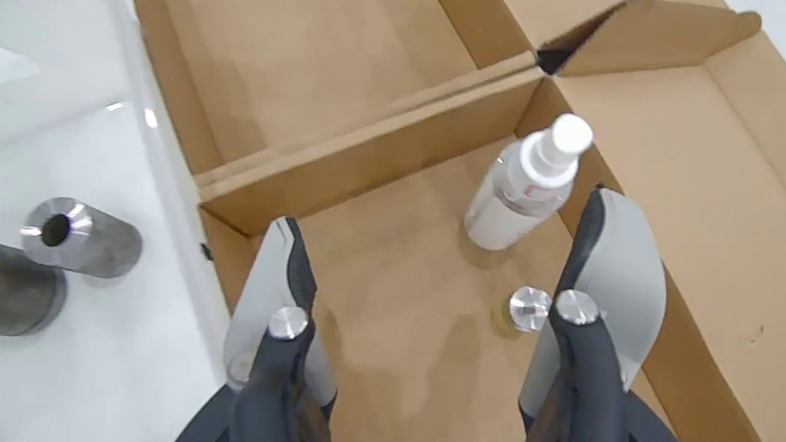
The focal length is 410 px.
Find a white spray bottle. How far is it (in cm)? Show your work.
Position in the image: (527, 187)
Edges: (503, 148), (553, 214)
Span in pixels = √((553 - 503)² + (214 - 148)²) = 83 px
Physical span ≈ 4.0 cm
Distance from the camera = focal length · physical span / span in pixels = 410 · 4.0 / 83 = 19.8 cm
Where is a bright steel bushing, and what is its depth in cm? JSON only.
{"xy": [78, 237], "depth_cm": 21.3}
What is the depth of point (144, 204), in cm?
27.3
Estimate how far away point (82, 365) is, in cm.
24.2
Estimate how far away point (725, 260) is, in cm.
24.9
